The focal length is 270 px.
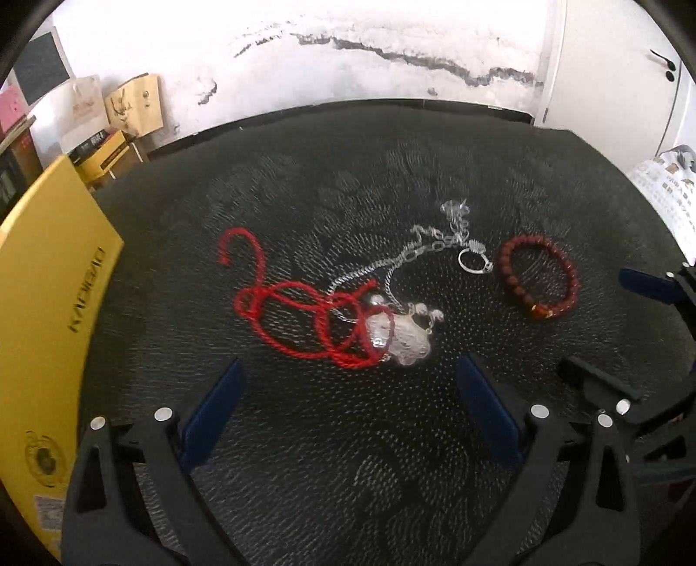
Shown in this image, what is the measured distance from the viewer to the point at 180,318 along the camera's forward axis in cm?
13.8

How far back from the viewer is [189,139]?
119.3 centimetres

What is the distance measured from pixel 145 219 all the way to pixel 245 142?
0.14 metres

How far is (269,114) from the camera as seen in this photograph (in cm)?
120.1

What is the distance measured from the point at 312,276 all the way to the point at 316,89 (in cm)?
140.9

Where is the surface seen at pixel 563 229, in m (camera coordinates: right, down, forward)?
(0.179, -0.043, 0.167)

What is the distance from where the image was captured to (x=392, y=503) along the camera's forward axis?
8.4cm

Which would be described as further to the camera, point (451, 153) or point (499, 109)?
point (499, 109)

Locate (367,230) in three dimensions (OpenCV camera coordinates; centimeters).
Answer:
(1.2, -3.3, 16.8)

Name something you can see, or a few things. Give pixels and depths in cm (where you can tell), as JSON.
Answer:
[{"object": "yellow box", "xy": [47, 304]}, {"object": "silver chain", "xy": [417, 252]}, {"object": "red cord", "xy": [300, 325]}, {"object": "dark table", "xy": [348, 479], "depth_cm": 9.2}, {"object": "silver pendant", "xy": [402, 340], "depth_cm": 12.7}, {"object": "white wall", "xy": [391, 26]}]

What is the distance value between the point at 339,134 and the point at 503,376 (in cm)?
25.9

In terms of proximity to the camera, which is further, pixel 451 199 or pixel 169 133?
pixel 169 133

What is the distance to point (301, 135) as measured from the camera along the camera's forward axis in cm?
25.5

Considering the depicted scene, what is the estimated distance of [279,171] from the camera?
21.5cm

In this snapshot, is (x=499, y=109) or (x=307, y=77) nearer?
(x=307, y=77)

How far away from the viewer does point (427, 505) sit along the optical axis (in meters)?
0.08

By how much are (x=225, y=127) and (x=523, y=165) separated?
1508mm

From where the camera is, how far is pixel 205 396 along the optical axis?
7.6cm
